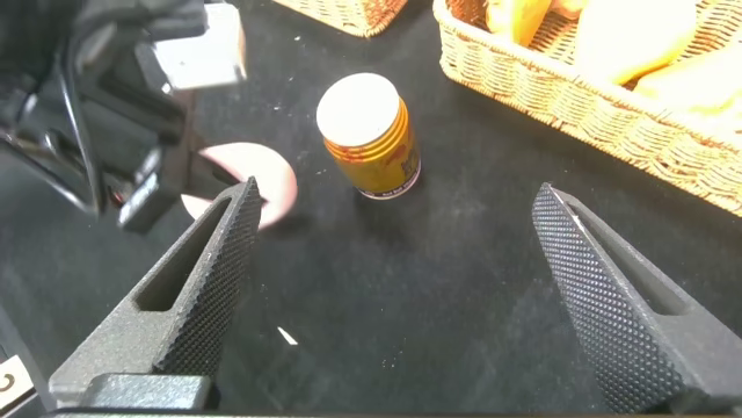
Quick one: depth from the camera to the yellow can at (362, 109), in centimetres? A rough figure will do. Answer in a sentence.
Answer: The yellow can at (362, 109) is at a depth of 26 centimetres.
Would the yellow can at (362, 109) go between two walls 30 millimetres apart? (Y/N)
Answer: N.
